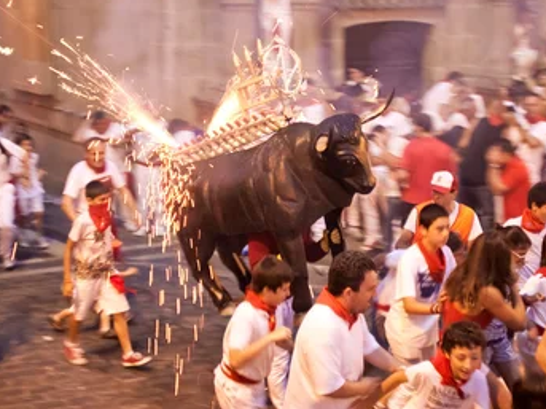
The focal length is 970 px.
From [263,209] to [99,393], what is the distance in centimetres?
169

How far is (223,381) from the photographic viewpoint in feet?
16.1

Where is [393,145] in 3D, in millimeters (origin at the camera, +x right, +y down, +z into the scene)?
(1229, -598, 9846)

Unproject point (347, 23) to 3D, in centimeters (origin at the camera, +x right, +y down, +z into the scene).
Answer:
(110, -268, 1432)

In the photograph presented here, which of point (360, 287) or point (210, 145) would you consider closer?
point (360, 287)

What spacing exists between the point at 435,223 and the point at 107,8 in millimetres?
9467

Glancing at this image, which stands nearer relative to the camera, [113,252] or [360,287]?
[360,287]

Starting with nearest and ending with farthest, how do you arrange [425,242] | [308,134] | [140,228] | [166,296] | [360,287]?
[360,287] → [425,242] → [308,134] → [166,296] → [140,228]

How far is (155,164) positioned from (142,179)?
3.49 m

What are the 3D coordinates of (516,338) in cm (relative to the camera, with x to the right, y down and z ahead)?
(145, 80, 578)

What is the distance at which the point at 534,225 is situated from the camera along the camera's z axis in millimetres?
6349

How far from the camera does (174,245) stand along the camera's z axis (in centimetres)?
1101

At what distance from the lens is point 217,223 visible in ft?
23.8

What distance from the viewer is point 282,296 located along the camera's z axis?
16.1ft

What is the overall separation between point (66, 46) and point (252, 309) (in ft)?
36.2

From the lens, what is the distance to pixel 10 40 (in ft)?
55.2

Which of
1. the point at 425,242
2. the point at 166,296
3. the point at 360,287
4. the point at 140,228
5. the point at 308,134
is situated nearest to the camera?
the point at 360,287

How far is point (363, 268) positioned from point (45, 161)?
1183cm

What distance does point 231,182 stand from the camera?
6955 mm

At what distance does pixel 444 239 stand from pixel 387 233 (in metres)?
4.47

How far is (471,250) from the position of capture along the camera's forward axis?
4885 mm

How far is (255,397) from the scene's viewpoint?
4.91 m

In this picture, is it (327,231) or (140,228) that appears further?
(140,228)
